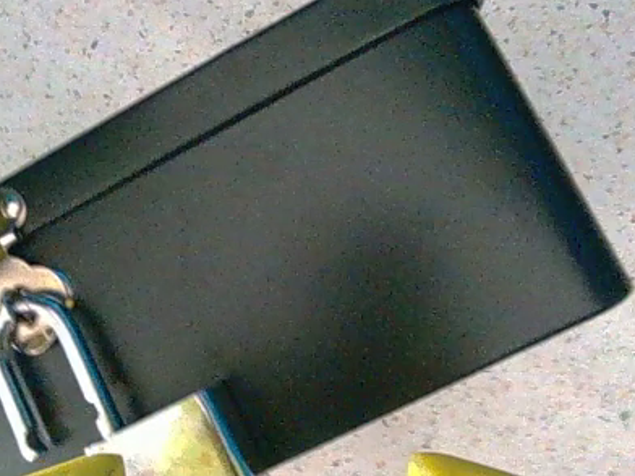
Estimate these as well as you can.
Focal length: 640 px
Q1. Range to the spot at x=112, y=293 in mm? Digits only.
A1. 137

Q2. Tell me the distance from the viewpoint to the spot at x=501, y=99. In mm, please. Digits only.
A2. 132

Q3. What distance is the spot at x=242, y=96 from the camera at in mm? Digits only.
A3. 135

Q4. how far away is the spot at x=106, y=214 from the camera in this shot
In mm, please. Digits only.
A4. 138

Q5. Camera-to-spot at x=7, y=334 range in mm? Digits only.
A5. 135

